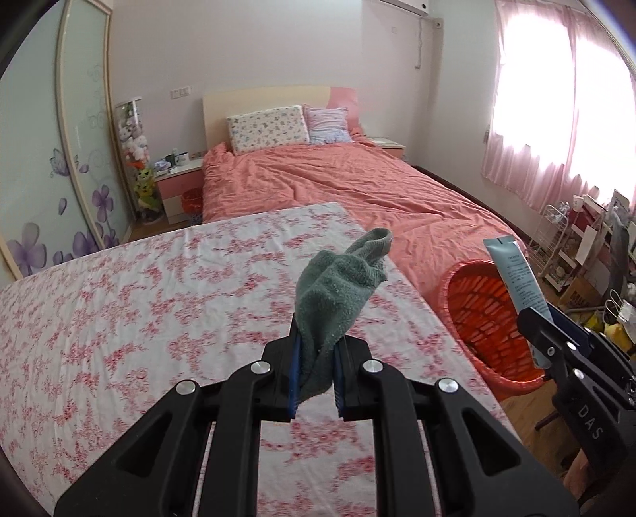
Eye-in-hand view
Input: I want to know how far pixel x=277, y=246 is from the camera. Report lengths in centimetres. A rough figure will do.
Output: It's about 42 centimetres away.
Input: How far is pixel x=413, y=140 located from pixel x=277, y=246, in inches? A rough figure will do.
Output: The distance is about 123 inches.
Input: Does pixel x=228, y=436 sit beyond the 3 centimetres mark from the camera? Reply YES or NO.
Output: YES
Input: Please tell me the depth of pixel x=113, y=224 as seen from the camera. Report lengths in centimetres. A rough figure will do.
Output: Somewhere near 145 centimetres.
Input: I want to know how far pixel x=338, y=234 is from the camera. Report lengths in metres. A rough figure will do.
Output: Around 0.45 metres.
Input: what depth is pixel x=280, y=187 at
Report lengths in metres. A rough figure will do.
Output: I'd say 1.24 metres.
